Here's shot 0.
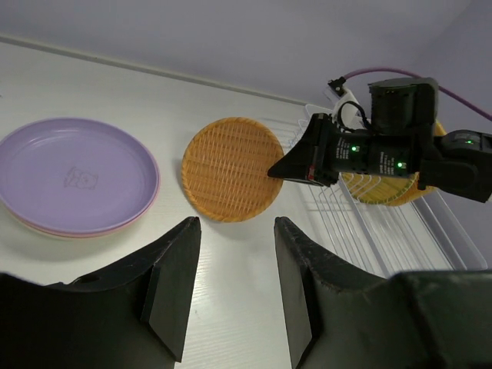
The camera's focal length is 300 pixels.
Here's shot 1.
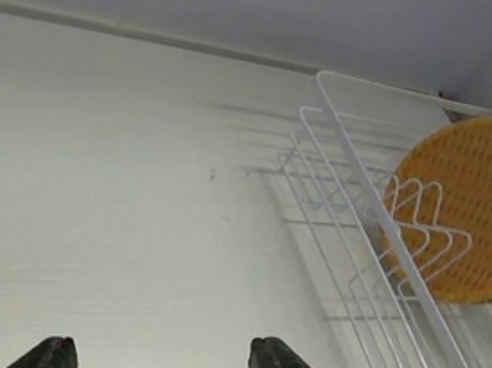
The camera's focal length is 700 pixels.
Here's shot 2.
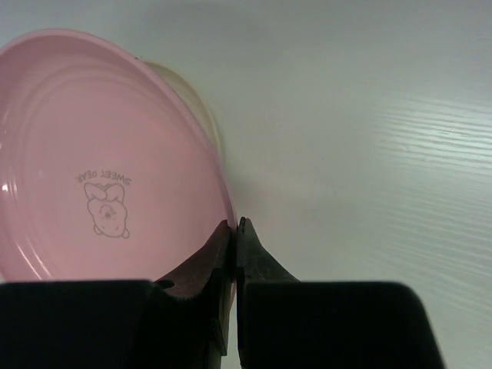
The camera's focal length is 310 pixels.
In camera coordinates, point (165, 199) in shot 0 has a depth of 47.5 cm.
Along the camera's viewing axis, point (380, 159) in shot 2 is 22.7 cm out.
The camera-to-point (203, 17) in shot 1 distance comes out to 83.0 cm.
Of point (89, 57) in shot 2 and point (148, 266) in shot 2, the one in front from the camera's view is point (89, 57) in shot 2.
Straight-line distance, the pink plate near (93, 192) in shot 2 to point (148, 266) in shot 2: 5.7 cm.
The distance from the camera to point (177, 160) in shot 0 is 53.5 cm.
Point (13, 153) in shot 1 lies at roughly 55.8 cm from the camera.
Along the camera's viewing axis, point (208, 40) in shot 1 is 85.6 cm out.
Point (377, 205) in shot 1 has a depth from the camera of 63.8 cm.
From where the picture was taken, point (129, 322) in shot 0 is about 6.4 cm away.
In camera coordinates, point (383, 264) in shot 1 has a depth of 71.0 cm.
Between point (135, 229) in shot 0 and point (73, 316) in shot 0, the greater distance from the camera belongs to point (135, 229) in shot 0.
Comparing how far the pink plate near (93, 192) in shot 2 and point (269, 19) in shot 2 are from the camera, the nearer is the pink plate near (93, 192) in shot 2.
